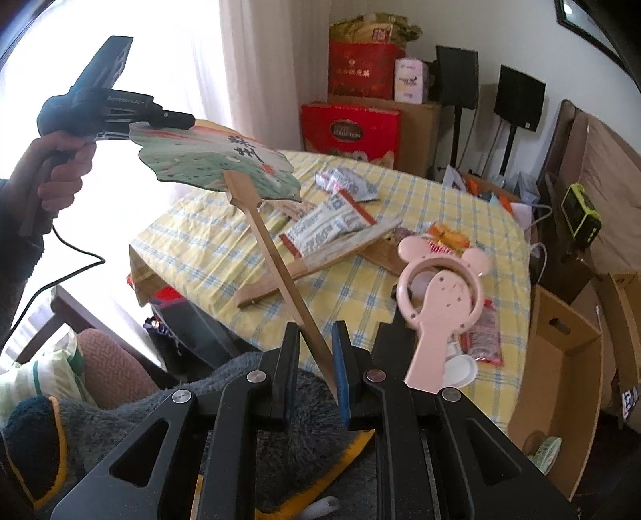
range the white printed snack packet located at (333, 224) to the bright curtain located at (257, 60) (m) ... 0.55
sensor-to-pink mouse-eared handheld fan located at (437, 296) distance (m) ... 0.20
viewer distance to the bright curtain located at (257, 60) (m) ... 0.46
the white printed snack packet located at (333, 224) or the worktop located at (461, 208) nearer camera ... white printed snack packet
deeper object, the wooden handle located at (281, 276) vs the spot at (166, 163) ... spot at (166, 163)
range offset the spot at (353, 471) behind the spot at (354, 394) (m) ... 0.06
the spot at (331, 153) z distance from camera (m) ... 0.79
